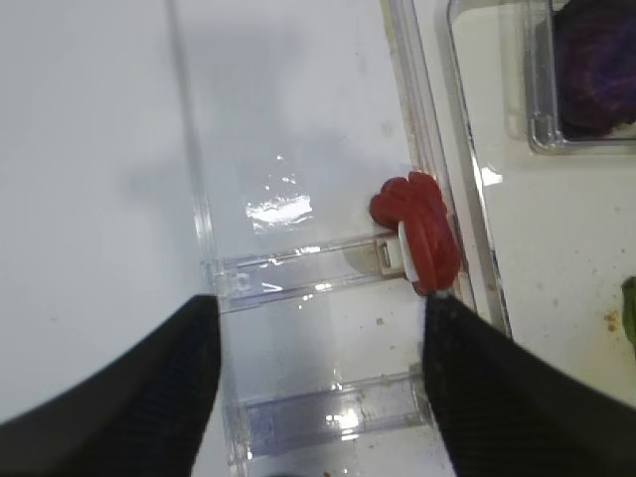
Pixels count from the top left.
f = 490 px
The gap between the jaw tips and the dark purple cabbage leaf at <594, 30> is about 32.6 cm.
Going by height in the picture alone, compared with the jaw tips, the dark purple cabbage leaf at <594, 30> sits higher.
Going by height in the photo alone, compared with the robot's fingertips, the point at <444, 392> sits lower.
